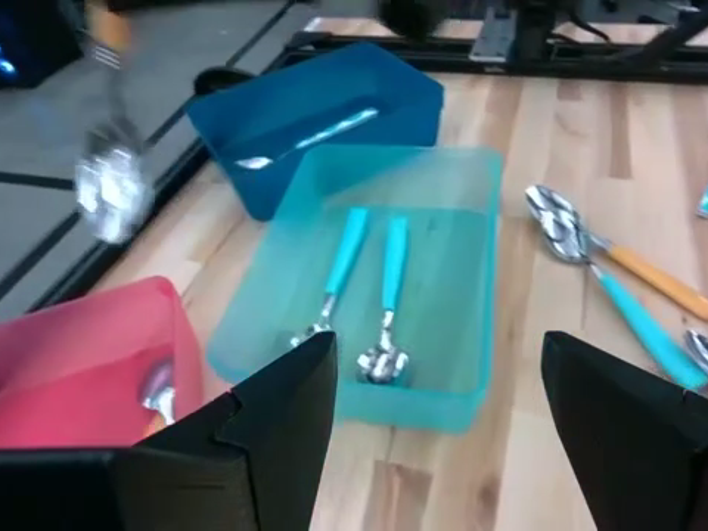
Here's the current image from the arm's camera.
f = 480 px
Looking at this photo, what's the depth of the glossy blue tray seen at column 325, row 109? ~0.647 m
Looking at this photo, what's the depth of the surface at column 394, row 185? ~0.486 m
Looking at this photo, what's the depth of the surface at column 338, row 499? ~0.308 m
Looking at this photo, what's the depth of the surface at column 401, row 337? ~0.386 m
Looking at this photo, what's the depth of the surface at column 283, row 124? ~0.636 m
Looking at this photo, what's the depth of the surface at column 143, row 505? ~0.040 m
